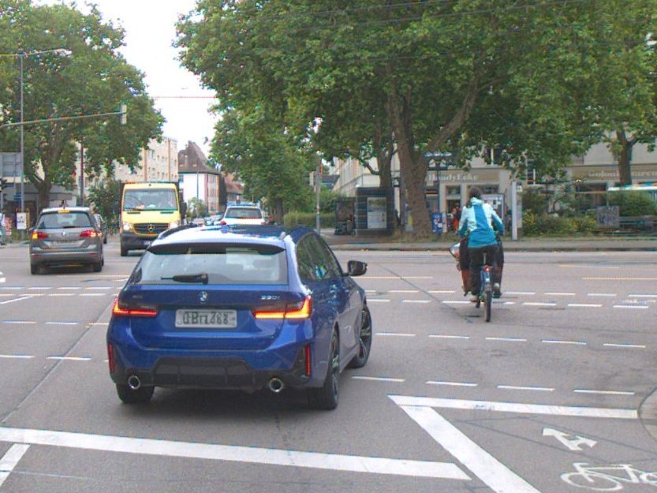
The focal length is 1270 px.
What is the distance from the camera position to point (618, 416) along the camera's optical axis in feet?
33.3

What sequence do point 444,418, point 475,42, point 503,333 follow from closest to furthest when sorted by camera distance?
point 444,418, point 503,333, point 475,42

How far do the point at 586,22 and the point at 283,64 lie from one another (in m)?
12.5

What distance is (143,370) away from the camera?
9.40 m

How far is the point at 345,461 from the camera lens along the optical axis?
8.13 metres

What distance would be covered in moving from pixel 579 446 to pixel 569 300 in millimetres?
12101

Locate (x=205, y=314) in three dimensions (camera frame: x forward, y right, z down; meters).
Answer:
(9.49, -0.92, 0.49)

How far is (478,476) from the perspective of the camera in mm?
7745

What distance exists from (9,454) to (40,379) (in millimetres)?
3888

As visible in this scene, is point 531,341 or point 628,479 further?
point 531,341

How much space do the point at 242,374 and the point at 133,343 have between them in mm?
886

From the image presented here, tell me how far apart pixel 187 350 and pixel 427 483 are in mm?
2639

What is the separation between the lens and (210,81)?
57.2 m

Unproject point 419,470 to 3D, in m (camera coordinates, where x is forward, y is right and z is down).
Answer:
(7.92, 0.56, 1.31)

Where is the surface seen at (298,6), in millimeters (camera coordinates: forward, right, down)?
(56510, -1333, -10185)

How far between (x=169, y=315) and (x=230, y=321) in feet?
1.54

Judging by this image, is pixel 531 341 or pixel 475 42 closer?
pixel 531 341

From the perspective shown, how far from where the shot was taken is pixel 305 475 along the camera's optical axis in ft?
25.3

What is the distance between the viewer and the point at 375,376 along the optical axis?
12495mm

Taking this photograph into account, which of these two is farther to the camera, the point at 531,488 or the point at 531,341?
the point at 531,341

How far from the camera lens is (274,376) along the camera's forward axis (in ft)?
31.2

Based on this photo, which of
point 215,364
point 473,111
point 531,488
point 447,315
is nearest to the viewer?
point 531,488

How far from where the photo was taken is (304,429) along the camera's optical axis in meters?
9.45
